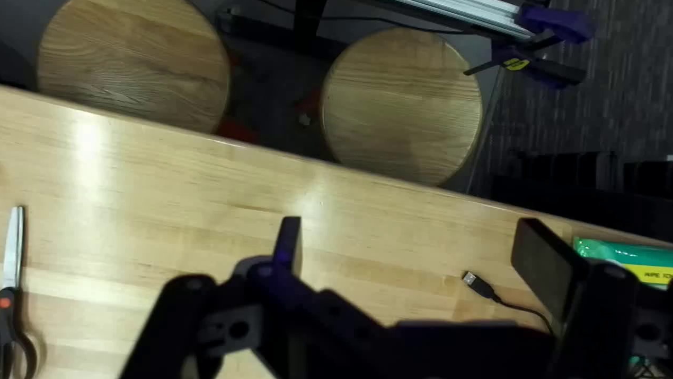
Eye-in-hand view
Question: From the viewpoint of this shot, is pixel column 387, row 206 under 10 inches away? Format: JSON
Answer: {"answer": false}

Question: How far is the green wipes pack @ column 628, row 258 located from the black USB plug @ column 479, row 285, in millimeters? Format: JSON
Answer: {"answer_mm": 186}

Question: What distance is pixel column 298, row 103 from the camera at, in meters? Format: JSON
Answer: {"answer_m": 1.431}

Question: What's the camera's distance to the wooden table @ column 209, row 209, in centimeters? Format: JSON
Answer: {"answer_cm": 42.6}

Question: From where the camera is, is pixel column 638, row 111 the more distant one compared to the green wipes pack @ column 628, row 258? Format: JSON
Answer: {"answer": true}

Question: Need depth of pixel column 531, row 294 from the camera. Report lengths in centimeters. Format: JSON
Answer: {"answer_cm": 49.2}

